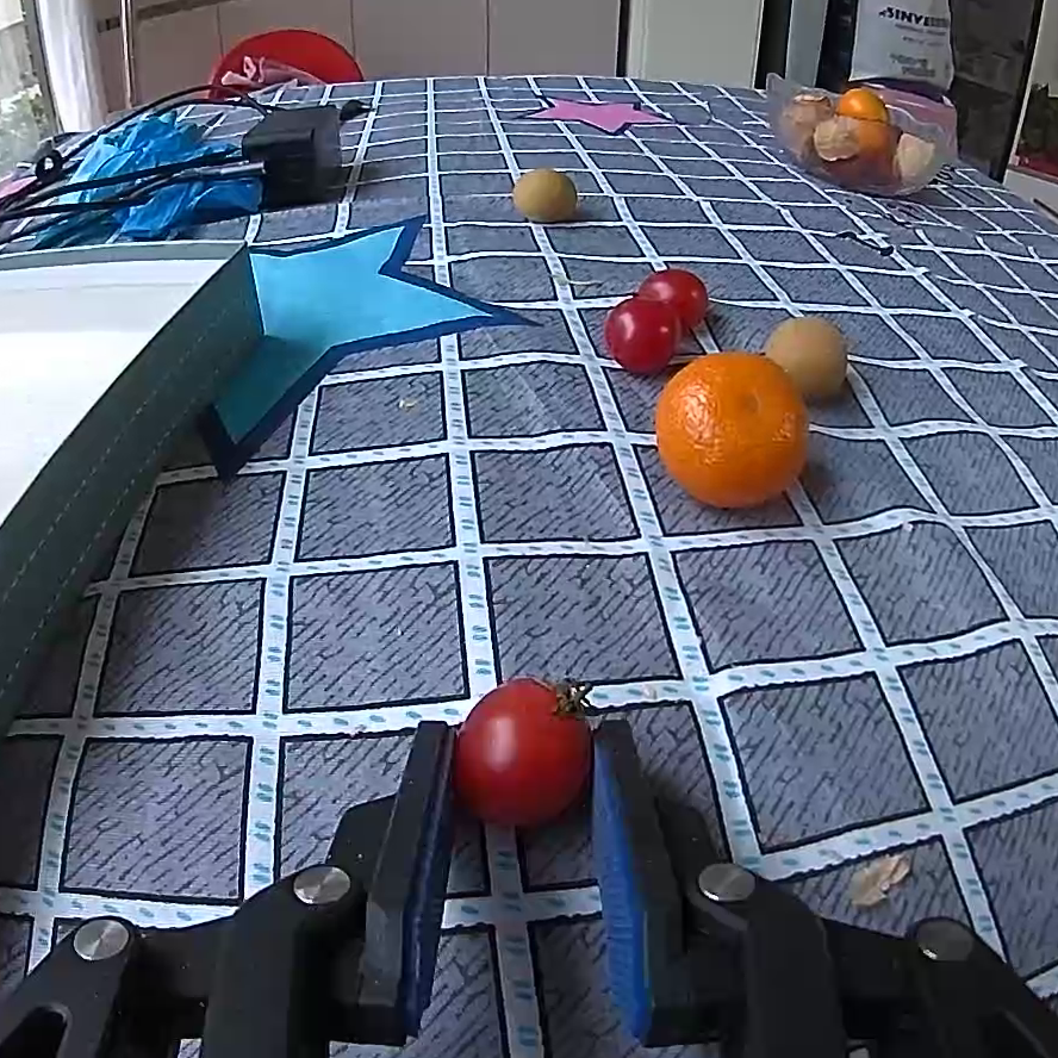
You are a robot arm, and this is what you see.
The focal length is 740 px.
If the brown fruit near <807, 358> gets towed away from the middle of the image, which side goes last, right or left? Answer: left
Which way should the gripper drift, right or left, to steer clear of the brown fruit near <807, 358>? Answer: left
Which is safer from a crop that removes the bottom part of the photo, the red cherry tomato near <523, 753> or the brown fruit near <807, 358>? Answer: the brown fruit
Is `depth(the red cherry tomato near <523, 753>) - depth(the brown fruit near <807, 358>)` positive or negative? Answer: negative
